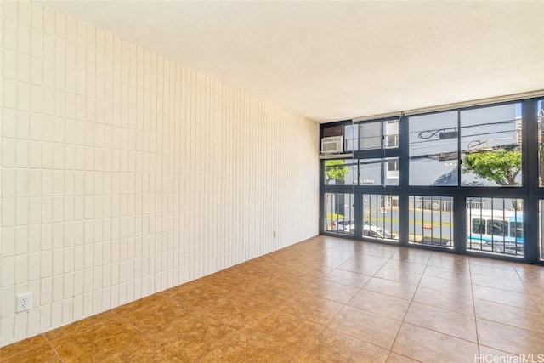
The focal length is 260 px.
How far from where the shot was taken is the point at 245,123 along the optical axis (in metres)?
3.73

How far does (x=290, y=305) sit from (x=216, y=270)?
125 centimetres

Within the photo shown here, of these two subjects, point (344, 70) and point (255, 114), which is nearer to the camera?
point (344, 70)

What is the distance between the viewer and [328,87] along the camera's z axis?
3.46 meters

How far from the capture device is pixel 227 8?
6.33ft

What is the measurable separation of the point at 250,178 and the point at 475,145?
3606mm

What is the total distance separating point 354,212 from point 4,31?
5143mm

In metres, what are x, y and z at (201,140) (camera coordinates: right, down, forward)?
(-0.85, -0.50, 3.11)

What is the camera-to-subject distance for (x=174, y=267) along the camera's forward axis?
9.27ft

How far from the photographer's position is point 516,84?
3.29m

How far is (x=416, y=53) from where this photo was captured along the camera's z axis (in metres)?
2.54

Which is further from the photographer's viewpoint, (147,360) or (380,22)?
(380,22)

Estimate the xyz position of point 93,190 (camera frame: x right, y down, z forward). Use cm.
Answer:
(-154, 8, 220)

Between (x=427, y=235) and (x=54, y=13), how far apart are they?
5599 mm

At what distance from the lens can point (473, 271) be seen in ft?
11.0

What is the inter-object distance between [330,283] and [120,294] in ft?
7.05

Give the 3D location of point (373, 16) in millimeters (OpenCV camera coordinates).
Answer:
(793, -1288, 1994)

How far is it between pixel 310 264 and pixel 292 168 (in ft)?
6.07

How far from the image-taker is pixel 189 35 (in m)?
2.28

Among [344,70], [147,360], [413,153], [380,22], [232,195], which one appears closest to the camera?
[147,360]

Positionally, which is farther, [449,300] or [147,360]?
[449,300]

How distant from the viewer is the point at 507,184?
3.86 meters

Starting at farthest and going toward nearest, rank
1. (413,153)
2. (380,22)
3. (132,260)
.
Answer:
(413,153) → (132,260) → (380,22)
